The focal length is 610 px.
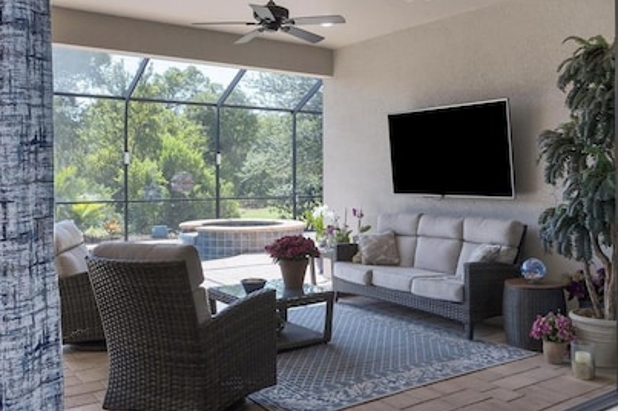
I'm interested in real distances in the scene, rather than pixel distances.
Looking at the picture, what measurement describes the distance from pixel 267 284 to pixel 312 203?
17.4 ft

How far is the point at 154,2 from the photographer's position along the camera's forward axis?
18.5 ft

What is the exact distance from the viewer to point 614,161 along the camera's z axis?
12.0ft

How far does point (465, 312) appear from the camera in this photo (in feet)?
15.7

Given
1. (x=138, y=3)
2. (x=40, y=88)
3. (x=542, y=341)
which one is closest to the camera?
(x=40, y=88)

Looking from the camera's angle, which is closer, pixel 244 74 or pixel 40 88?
pixel 40 88

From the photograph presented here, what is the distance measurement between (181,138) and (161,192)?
0.95 m

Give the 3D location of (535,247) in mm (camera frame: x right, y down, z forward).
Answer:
(1956, 358, 5244)

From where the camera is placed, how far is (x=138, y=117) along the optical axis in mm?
9553

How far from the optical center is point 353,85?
7.33m

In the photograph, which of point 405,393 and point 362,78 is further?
point 362,78

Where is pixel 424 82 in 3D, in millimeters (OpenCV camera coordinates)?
(1213, -1305, 6316)

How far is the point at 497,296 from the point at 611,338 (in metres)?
0.99

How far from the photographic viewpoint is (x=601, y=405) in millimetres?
3259

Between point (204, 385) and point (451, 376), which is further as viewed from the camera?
point (451, 376)

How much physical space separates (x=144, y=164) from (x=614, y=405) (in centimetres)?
806

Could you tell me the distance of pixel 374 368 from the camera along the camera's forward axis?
4083 millimetres

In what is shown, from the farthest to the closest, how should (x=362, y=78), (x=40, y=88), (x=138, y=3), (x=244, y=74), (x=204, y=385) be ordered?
(x=244, y=74), (x=362, y=78), (x=138, y=3), (x=204, y=385), (x=40, y=88)

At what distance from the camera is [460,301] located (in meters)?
4.80

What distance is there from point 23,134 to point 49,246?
257 mm

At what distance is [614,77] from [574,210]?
913 millimetres

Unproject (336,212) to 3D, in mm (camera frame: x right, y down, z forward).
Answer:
(352, 81, 7757)

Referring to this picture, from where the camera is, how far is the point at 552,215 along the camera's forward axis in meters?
4.31
